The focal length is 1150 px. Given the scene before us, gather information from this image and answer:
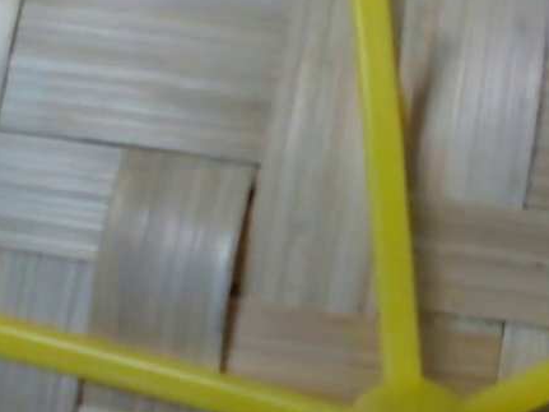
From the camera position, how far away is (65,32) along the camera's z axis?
0.14m

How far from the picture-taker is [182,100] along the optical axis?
0.460ft

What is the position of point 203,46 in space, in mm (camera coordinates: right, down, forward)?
(-8, -19, 140)

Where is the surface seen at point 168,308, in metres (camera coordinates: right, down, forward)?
(-0.012, 0.012, 0.137)

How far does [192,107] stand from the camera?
14.0 centimetres

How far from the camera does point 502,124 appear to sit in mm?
137

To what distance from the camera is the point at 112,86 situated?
14.0 cm

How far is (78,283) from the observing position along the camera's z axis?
0.14m

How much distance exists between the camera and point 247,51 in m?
0.14

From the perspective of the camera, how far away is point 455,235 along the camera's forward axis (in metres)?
0.14

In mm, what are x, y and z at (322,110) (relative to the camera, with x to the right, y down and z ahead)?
(6, -12, 139)

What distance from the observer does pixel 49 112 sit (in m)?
0.14
